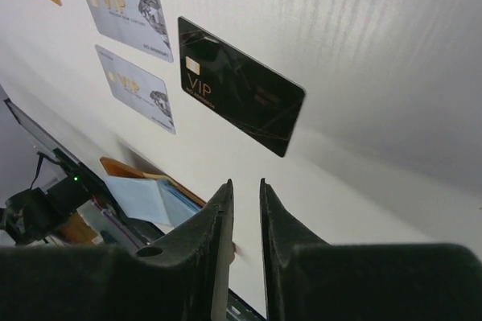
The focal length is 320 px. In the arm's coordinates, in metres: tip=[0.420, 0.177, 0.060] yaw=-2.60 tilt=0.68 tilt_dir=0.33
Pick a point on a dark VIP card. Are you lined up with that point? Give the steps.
Dark VIP card: at (244, 91)
Where the gripper would land if it went straight down: (296, 141)
Gap right in the picture ≈ -0.035 m
Gap up in the picture ≈ 0.019 m
Picture right, in the arm's axes = (cos(yaw), sin(yaw)) = (cos(-2.60), sin(-2.60)) = (-0.857, -0.516)
Picture up, in the arm's axes = (-sin(yaw), cos(yaw)) = (0.516, -0.857)
Move = gap right * picture right + gap up * picture up = -0.035 * (-0.857, -0.516) + 0.019 * (0.516, -0.857) = (0.040, 0.002) m
Target = tip + move = (0.420, 0.177) + (0.040, 0.002) = (0.460, 0.179) m
Distance to move = sqrt(0.040^2 + 0.002^2) = 0.040 m
Lined up (within 0.02 m)? 0.040 >= 0.02, so no
